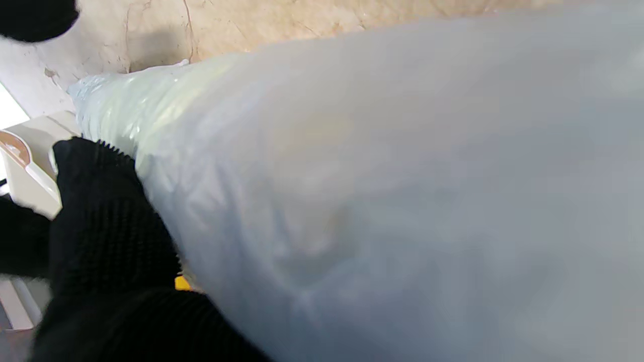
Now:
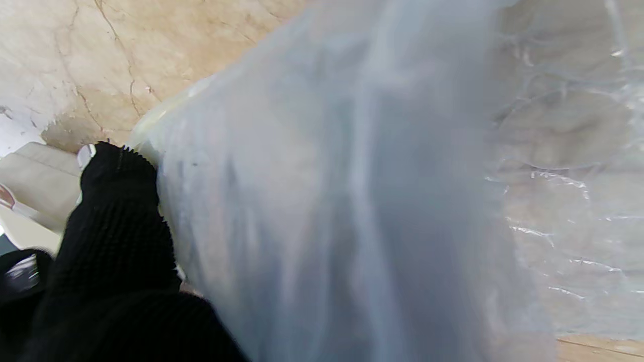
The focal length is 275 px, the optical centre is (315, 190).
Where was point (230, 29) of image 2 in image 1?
[311, 36]
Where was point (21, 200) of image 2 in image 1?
[36, 162]
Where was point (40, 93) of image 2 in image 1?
[93, 64]
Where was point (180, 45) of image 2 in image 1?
[252, 43]
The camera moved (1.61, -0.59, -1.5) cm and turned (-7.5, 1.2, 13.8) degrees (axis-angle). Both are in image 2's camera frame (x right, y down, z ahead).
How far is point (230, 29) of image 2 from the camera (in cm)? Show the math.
Same point in image 1: (311, 36)
Lens distortion: small
With the camera's turn undone = (311, 36) rotated by (7.5, -1.2, -13.8) degrees = (260, -9)
Parallax in y = -9 − 29 = -38 px
Pixels from centre = -9 − 190 = -199 px
Depth = (focal length × move down − pixels from centre × move ahead) / parallax = (275 × (-0.59) − (-199) × (-1.5)) / (-38) = (-162.25 − 298.5) / (-38) = -460.75 / (-38) = 12.1 cm
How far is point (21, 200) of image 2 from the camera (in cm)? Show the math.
Same point in image 1: (36, 162)
Lens distortion: small
With the camera's turn undone = (36, 162) rotated by (7.5, -1.2, -13.8) degrees = (19, 195)
Parallax in y = 195 − 200 = -5 px, too small to triangulate
Depth ≈ 28.0 cm
